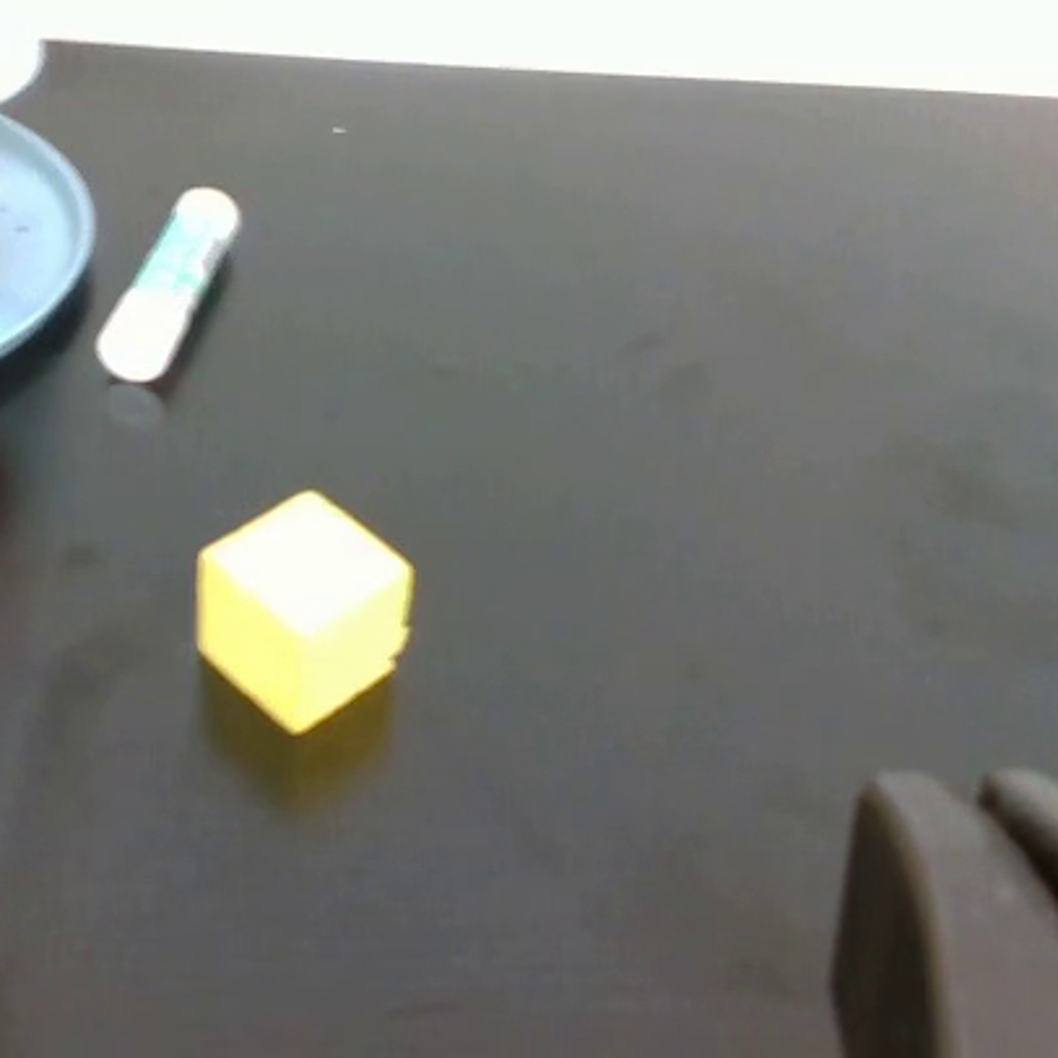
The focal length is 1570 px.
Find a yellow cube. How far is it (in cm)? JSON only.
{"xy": [305, 601], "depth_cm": 37.1}
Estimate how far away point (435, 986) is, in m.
0.337
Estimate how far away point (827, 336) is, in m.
0.540
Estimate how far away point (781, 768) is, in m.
0.394
